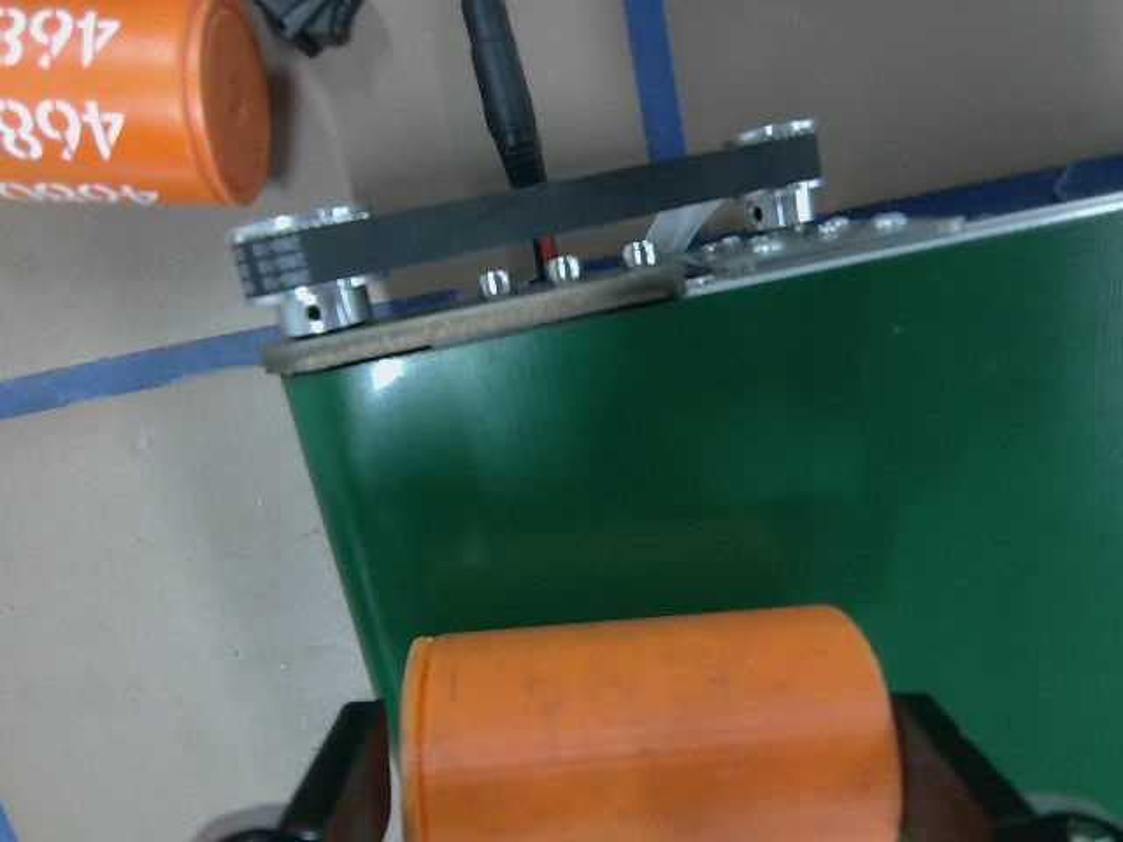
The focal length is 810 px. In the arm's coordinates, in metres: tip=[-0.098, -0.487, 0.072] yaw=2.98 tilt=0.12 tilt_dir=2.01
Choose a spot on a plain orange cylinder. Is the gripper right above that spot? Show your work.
Plain orange cylinder: at (743, 723)
Going straight down, the gripper lands at: (629, 716)
Error right in the picture ≈ 0.015 m
Error up in the picture ≈ 0.012 m
Picture right, in the arm's axes = (cos(yaw), sin(yaw)) = (cos(2.98), sin(2.98)) = (-0.987, 0.161)
Picture up, in the arm's axes = (-sin(yaw), cos(yaw)) = (-0.161, -0.987)
Move = error right * picture right + error up * picture up = 0.015 * (-0.987, 0.161) + 0.012 * (-0.161, -0.987) = (-0.017, -0.009) m
Goal = tip + move = (-0.098, -0.487) + (-0.017, -0.009) = (-0.115, -0.496) m
Distance to move = sqrt((-0.017)^2 + (-0.009)^2) = 0.019 m
Lined up (within 0.02 m)? 0.019 < 0.02, so yes
